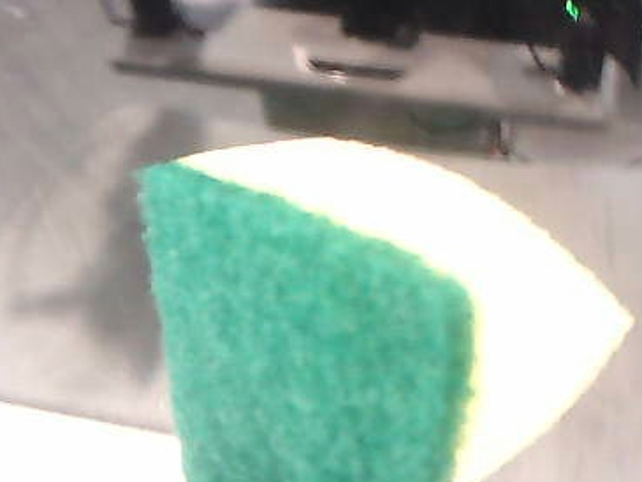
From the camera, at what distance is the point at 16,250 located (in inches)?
35.08

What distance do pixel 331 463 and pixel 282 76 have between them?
103.4 cm

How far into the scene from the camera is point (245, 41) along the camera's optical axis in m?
1.170

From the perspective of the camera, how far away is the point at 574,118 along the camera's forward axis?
98.9cm

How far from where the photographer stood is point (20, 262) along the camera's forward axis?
0.876m

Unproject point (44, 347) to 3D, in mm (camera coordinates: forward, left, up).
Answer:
(784, 251, -96)

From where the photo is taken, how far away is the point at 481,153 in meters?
0.978

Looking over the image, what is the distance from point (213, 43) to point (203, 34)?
31 mm

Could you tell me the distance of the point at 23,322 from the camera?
2.659 feet

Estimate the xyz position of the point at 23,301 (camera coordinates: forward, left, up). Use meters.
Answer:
(0.832, 0.288, -0.057)

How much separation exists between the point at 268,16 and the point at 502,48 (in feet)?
1.190

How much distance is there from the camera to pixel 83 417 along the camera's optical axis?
73.4cm

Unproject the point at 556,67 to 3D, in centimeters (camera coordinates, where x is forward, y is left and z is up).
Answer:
(106.0, -32.3, 23.8)

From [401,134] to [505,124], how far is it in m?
0.135

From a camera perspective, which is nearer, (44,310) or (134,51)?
(44,310)

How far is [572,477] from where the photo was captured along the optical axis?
0.637 m

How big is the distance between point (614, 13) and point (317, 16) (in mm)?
449

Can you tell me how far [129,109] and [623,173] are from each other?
2.112 feet

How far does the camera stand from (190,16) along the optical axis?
1.234 metres

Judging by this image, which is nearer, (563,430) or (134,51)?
(563,430)
